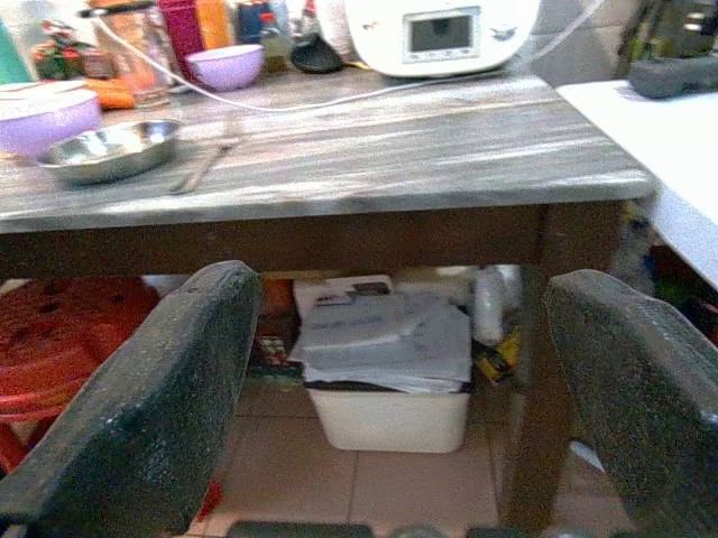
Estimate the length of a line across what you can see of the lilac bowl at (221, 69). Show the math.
True size ≈ 12.3 cm
Edge pixels: (195, 74), (262, 62)
Apparent size = √((262 − 195)² + (74 − 62)²) = 68 px
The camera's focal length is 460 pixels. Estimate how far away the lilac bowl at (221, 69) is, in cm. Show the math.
Distance = focal length × true size / apparent size = 460 × 12.3 / 68 = 83.2 cm
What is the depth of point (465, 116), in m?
0.525
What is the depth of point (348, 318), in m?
0.933
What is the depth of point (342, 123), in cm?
55.8
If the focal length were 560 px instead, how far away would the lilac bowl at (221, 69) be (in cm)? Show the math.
Distance = focal length × true size / apparent size = 560 × 12.3 / 68 = 101.3 cm
